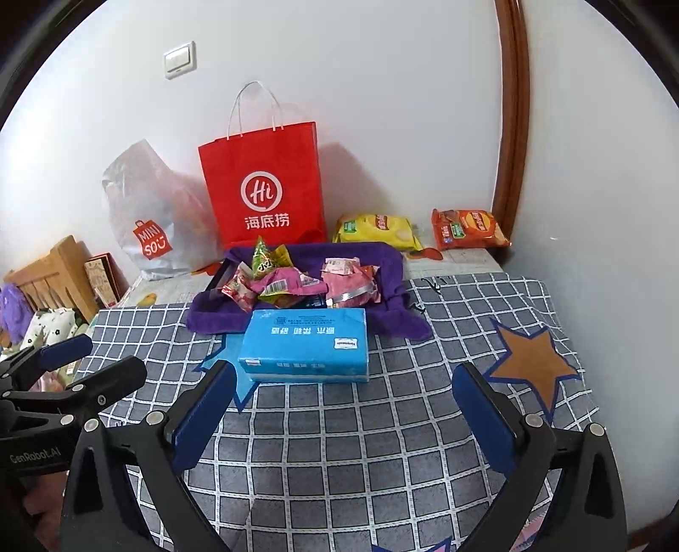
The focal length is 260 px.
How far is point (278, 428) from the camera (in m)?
0.270
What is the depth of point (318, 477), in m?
0.220
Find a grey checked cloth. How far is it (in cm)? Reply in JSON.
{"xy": [335, 466], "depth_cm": 22.9}
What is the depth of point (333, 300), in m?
0.399
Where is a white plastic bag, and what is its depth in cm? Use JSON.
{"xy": [161, 217], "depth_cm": 42.3}
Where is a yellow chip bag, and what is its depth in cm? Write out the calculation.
Position in the image: (394, 230)
Edges: (337, 226), (414, 235)
Size in pixels = √((414 - 337)² + (235 - 226)²) = 78 px
True size ≈ 17.0 cm
Distance = focal length × true size / size in pixels = 260 × 17.0 / 78 = 56.7 cm
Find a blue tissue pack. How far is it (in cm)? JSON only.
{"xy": [291, 345], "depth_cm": 29.8}
